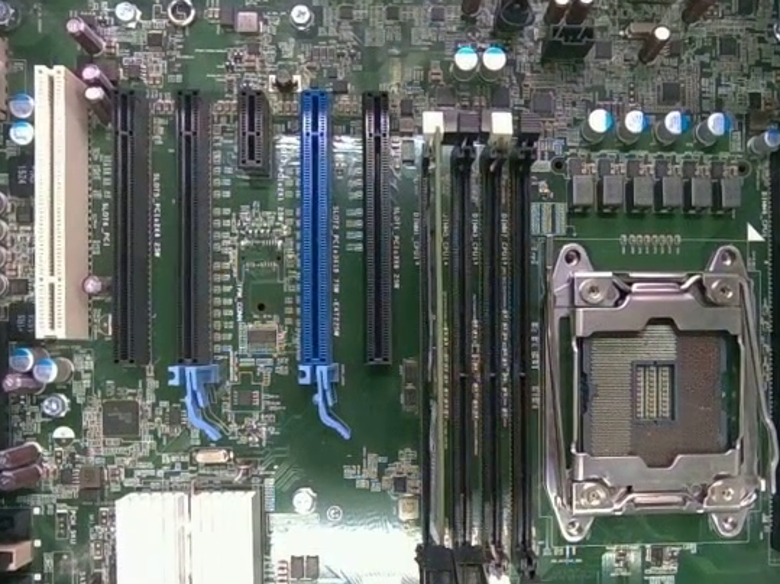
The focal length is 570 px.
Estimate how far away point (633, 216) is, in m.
0.201
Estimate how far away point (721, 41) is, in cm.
20.3
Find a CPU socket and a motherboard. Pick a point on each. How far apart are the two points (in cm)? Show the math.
CPU socket: pixel (654, 405), depth: about 19.9 cm
Motherboard: pixel (346, 288), depth: about 19.7 cm
Gap across the image: about 11.5 cm
Depth gap = 19.9 - 19.7 = 0.2 cm
Straight-line distance = sqrt(gap across the image^2 + depth gap^2) = sqrt(11.5^2 + 0.2^2) = 11.5 cm
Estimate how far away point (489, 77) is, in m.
0.198
